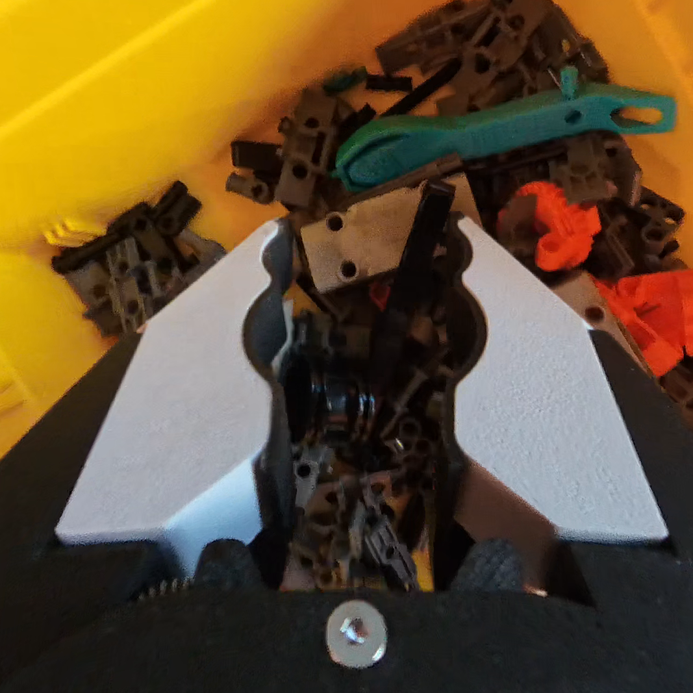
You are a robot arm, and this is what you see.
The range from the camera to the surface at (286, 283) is 13 cm.
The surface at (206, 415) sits 8 cm from the camera.
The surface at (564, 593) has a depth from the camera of 7 cm.
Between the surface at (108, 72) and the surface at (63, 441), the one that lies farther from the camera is the surface at (108, 72).
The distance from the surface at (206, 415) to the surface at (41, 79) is 8 cm.
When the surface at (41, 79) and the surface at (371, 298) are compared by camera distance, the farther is the surface at (371, 298).
